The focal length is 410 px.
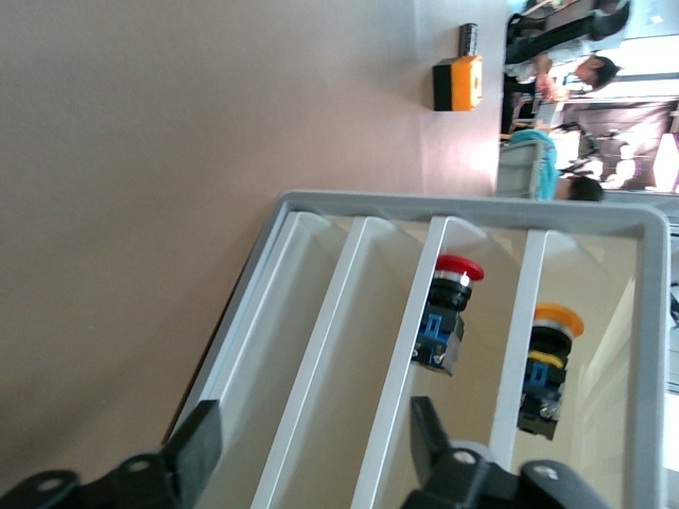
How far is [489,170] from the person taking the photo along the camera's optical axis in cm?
127.6

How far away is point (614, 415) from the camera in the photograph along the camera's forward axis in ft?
0.773

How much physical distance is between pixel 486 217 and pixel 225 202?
19.5 cm

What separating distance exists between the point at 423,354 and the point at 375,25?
1.345ft

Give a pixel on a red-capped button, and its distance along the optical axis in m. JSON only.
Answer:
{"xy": [451, 308], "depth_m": 0.274}

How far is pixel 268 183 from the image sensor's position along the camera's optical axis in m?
0.360

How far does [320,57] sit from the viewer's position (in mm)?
401

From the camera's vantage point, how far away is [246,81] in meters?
0.318

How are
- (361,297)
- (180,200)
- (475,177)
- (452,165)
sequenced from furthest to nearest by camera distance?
(475,177) > (452,165) > (361,297) > (180,200)

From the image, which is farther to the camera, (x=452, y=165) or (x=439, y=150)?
(x=452, y=165)

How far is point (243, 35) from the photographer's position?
0.308 metres

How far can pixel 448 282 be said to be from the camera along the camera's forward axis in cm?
27.8

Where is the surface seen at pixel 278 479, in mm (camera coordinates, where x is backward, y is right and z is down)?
(-266, -42, 144)

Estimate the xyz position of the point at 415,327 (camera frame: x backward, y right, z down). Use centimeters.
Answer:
(-26.5, 4.7, 4.4)

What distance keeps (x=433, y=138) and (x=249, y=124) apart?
19.49 inches

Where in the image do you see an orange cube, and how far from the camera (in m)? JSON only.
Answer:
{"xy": [458, 84], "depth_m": 0.674}

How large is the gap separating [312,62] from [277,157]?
105mm

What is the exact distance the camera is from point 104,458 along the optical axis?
0.257m

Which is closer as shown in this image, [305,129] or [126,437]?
[126,437]
